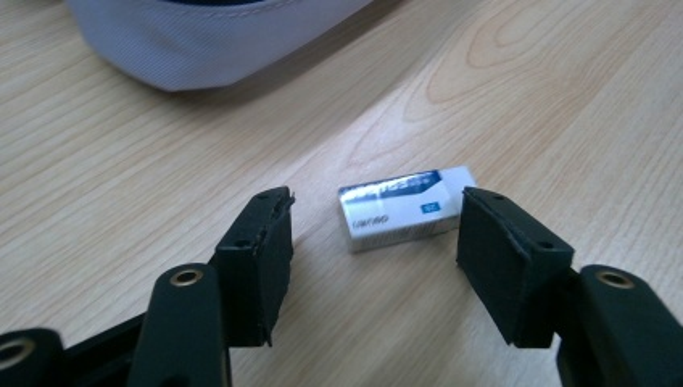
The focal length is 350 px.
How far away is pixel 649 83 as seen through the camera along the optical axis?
0.494 feet

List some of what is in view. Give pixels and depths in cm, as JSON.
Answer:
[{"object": "small eraser", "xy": [406, 208], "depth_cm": 10.7}]

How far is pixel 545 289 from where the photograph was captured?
0.217 feet

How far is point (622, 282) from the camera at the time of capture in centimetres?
6.3

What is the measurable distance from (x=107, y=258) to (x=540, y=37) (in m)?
0.20

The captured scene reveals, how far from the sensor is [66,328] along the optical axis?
0.321ft

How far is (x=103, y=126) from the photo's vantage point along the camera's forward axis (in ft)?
0.44

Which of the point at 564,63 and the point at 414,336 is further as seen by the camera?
the point at 564,63

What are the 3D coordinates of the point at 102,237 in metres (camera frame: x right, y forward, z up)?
(-0.077, 0.111, -0.014)

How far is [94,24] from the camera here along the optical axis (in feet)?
0.40

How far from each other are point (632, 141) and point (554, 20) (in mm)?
76

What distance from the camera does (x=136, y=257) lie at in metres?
0.11

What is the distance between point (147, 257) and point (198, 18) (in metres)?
0.07

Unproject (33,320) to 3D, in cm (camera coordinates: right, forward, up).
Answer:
(-8.8, 9.9, -3.6)

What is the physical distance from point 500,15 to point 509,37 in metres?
0.02

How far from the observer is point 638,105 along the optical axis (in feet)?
0.47

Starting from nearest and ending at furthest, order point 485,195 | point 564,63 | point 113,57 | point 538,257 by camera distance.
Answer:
1. point 538,257
2. point 485,195
3. point 113,57
4. point 564,63

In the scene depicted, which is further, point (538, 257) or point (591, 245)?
point (591, 245)
